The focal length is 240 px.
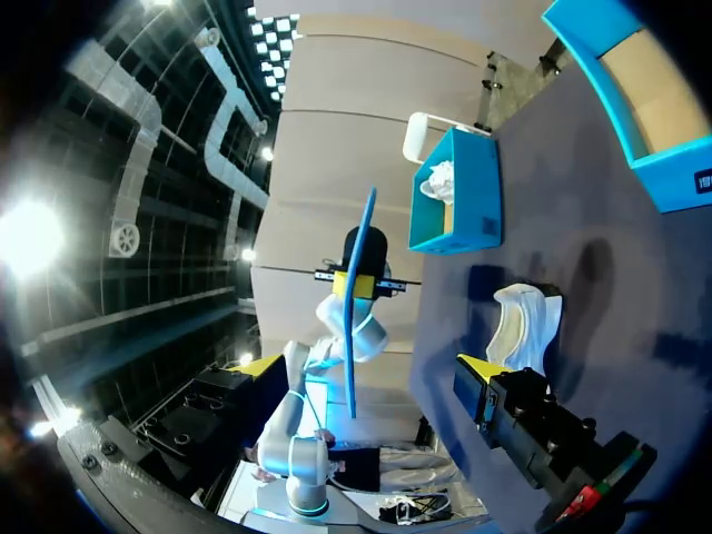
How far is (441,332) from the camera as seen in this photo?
809mm

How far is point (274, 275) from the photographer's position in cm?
177.1

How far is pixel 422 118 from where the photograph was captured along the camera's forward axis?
4.989 feet

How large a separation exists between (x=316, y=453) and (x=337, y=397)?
180.4cm

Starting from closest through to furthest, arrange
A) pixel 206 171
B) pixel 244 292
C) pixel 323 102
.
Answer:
pixel 323 102
pixel 206 171
pixel 244 292

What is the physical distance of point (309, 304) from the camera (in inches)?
75.26

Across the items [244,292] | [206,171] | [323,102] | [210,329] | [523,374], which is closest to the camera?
[523,374]

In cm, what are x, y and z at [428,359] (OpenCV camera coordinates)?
(23.0, 34.9, 88.3)

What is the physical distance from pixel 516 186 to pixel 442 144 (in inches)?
10.03

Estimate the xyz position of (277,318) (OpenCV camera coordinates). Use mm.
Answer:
(-848, 407, 1965)

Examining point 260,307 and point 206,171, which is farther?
point 206,171

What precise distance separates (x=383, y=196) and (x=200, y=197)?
432.5 cm

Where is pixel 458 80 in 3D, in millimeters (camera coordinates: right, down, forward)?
(808, -1790, 1509)

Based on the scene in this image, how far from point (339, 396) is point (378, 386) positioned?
0.405 m

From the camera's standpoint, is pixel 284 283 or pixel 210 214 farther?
pixel 210 214

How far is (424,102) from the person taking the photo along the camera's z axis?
1.654 metres

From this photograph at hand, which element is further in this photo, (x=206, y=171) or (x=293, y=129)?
(x=206, y=171)

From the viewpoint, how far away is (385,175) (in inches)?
74.77

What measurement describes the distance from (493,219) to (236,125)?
18.952 ft

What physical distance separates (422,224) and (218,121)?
497.6cm

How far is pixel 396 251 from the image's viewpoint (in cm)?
192.5

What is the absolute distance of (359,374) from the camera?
2.137 metres

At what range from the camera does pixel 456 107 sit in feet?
5.462
